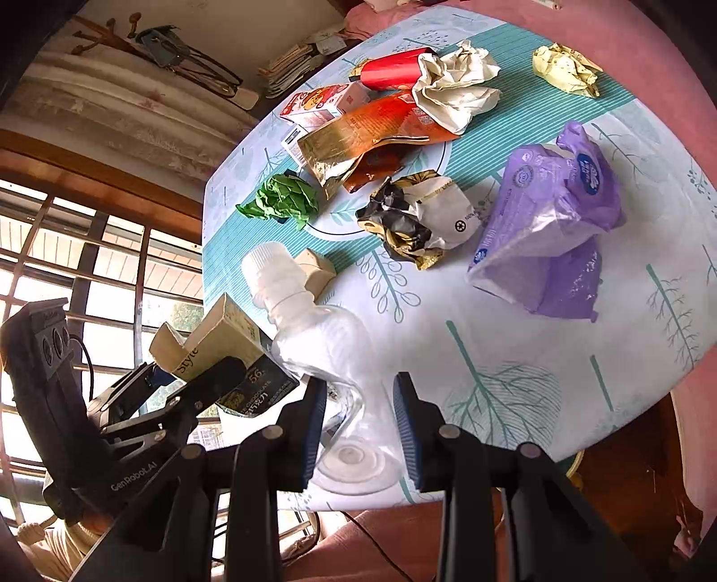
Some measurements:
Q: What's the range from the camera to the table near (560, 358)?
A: 15 centimeters
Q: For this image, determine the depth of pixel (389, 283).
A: 23 centimeters
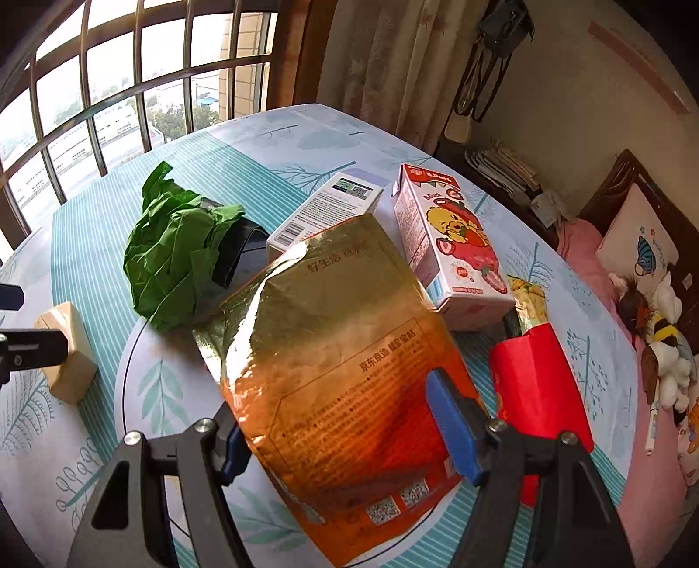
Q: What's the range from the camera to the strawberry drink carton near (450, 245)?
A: 16 centimeters
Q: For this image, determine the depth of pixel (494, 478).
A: 5 centimeters
